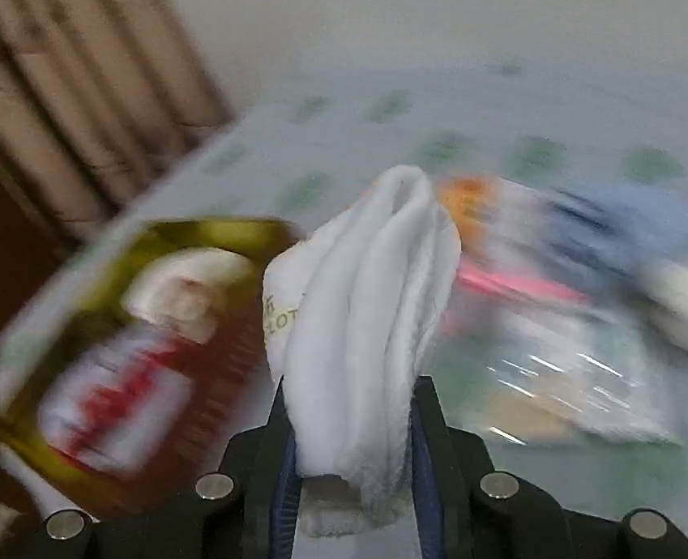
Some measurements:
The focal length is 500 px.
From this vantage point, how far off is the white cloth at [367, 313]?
I'd say 11.8 cm.

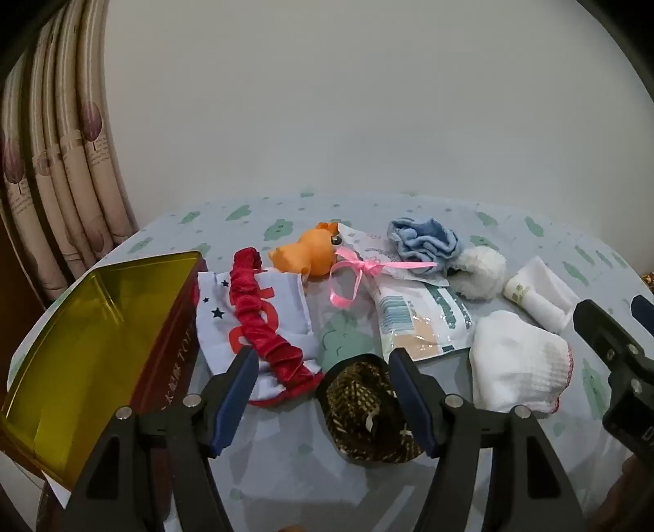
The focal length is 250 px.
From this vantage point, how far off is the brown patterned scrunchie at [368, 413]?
I'd say 12.5 cm.

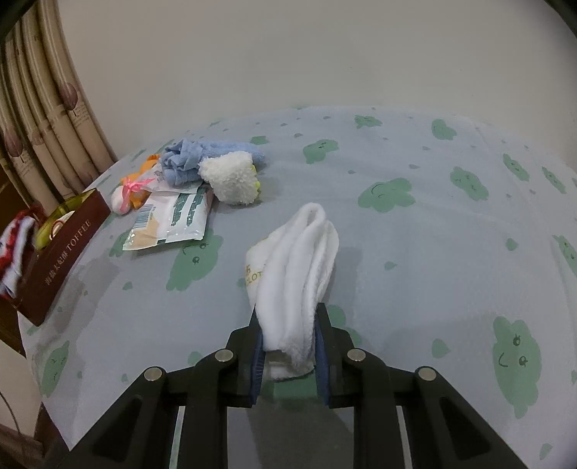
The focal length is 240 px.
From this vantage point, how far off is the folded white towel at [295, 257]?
I'd say 11.8 cm.

